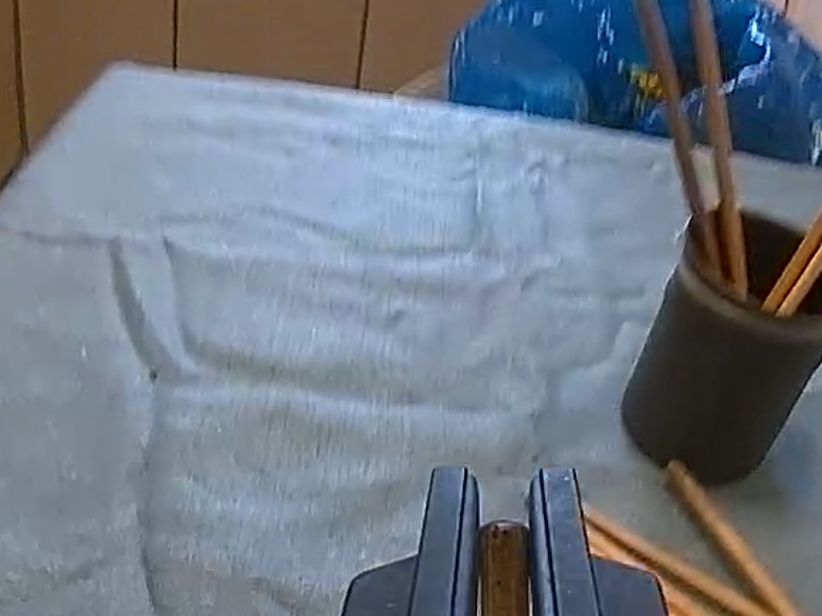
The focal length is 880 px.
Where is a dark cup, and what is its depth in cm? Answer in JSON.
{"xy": [719, 382], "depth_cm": 35.1}
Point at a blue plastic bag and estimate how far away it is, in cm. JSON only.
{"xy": [552, 41], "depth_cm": 87.7}
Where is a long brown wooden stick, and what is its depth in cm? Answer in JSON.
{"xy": [506, 579], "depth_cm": 10.9}
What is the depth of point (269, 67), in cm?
159.4
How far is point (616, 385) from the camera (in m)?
0.427
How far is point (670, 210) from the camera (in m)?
0.591
